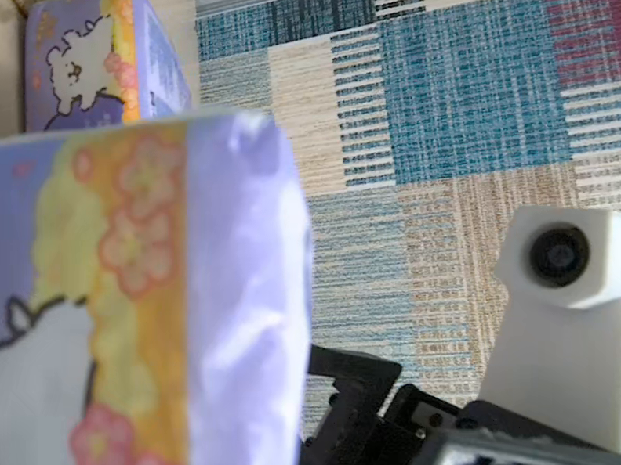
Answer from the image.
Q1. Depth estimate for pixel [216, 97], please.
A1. 75.1 cm

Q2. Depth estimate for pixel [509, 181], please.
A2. 75.1 cm

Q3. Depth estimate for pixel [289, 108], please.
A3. 75.5 cm

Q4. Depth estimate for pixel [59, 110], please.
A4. 17.7 cm

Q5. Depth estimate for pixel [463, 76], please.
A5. 77.1 cm

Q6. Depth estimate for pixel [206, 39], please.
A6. 76.5 cm

